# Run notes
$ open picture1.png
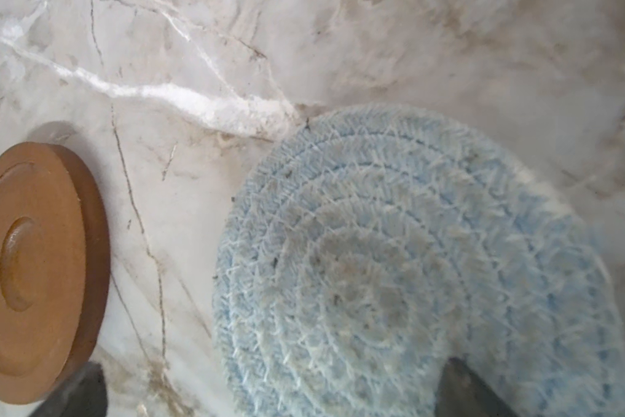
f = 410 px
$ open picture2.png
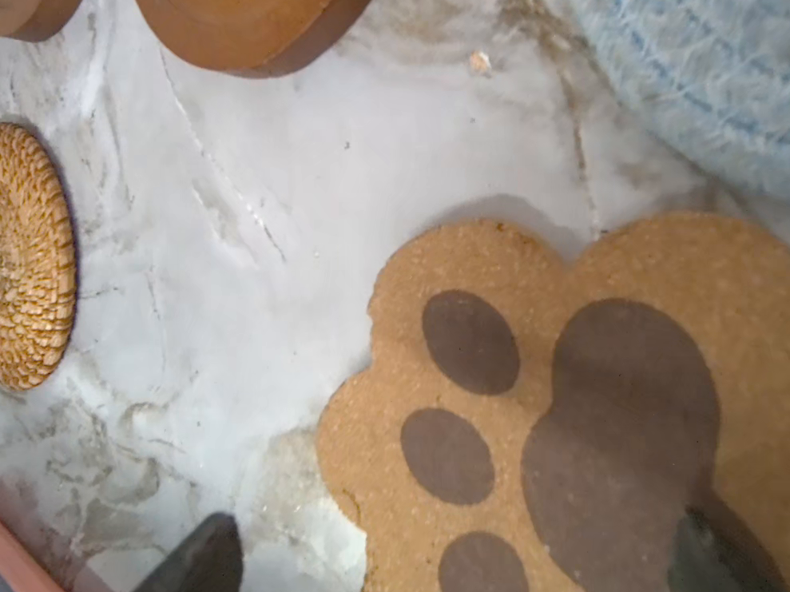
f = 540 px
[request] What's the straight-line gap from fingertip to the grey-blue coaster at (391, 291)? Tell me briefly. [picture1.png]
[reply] Around 3.6 cm, I'd say.
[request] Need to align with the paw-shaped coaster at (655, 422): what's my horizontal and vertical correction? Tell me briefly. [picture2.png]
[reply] 3.6 cm right and 1.5 cm up, then it's aligned.
